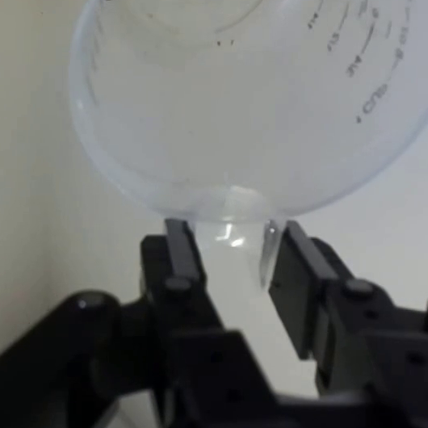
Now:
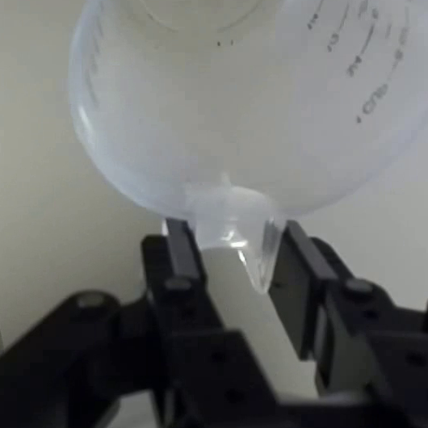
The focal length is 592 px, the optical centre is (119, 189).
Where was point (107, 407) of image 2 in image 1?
on the gripper
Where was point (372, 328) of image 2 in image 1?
on the gripper
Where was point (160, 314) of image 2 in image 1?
on the gripper
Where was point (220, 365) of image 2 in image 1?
on the gripper
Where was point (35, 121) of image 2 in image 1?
out of view
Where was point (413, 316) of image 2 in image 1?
on the gripper
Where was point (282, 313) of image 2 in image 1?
on the gripper
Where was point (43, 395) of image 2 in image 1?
on the gripper
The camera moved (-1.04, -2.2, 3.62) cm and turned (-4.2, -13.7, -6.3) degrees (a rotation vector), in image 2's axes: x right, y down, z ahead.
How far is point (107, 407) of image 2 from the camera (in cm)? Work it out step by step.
Match in image 1: it moves with the camera, so can't triangulate
Estimated depth: about 12.1 cm
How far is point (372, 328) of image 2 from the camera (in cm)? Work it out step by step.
Match in image 1: it moves with the camera, so can't triangulate
Estimated depth: about 11.1 cm
